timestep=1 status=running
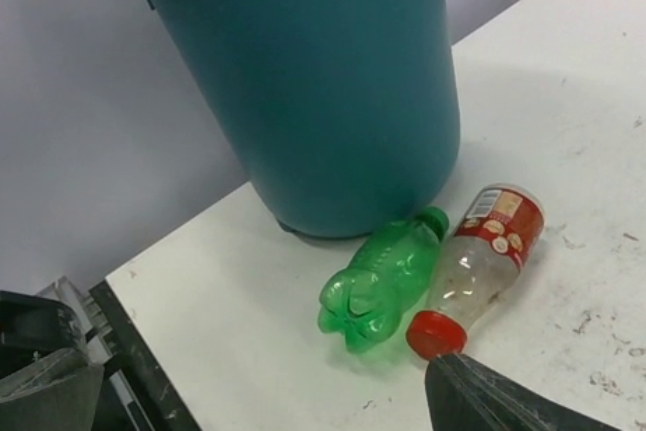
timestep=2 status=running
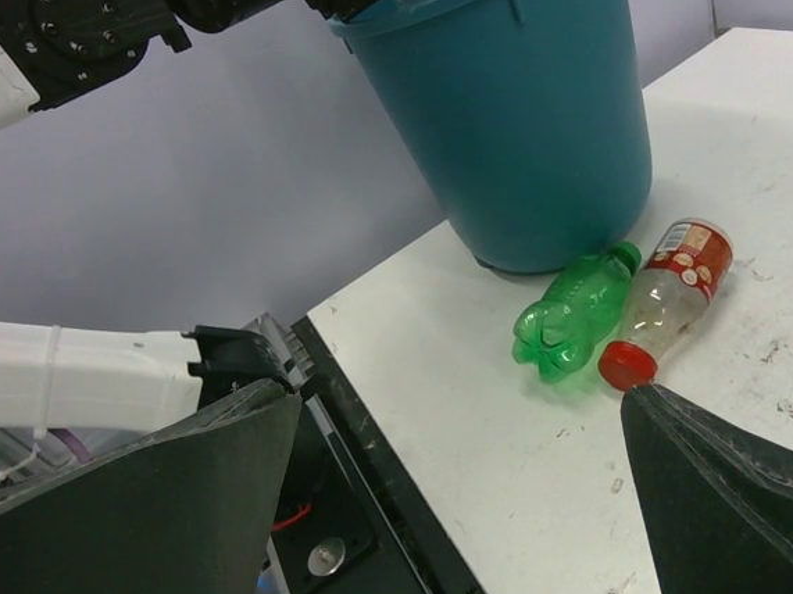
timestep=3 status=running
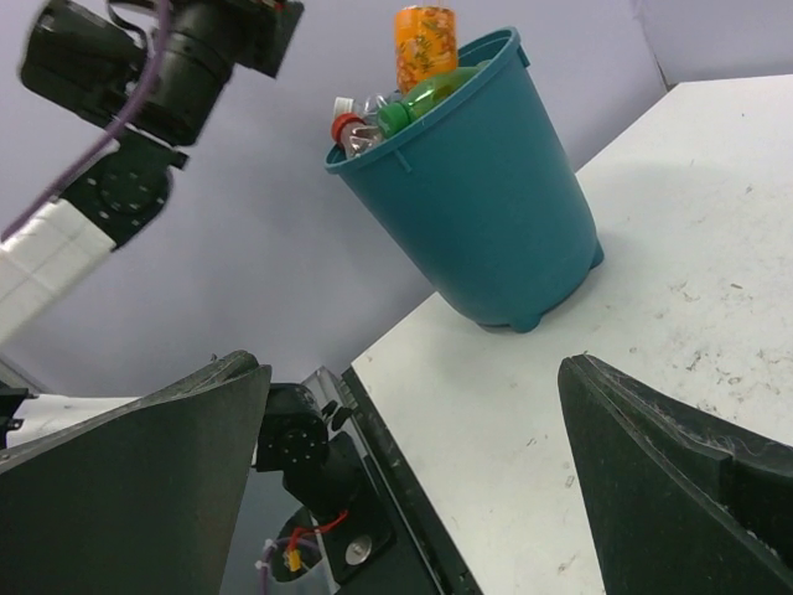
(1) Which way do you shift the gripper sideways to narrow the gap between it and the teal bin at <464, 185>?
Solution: right
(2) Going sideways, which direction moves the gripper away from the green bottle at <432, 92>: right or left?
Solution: left
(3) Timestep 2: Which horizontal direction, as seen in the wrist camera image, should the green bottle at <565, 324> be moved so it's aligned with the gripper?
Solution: left
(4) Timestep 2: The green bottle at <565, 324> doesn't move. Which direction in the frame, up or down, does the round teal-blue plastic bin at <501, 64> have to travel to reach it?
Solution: down
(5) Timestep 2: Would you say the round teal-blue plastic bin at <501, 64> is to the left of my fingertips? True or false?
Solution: false
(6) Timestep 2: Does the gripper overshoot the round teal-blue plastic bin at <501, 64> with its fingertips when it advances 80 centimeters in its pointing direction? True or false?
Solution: true
